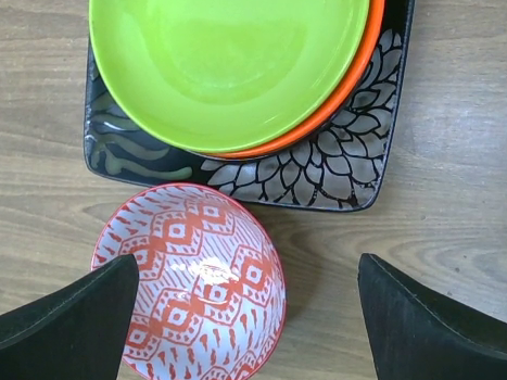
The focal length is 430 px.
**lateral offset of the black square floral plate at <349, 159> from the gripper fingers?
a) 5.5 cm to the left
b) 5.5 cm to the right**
b)

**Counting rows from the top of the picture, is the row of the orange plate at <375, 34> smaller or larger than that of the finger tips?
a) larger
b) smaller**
b)

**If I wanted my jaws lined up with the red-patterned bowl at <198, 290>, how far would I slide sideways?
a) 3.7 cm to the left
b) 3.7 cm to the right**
a)

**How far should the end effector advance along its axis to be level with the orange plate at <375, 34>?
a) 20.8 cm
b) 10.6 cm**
b)

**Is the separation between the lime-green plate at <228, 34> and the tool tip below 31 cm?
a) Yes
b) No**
a)

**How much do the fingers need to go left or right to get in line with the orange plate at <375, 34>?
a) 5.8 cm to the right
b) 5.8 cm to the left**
a)

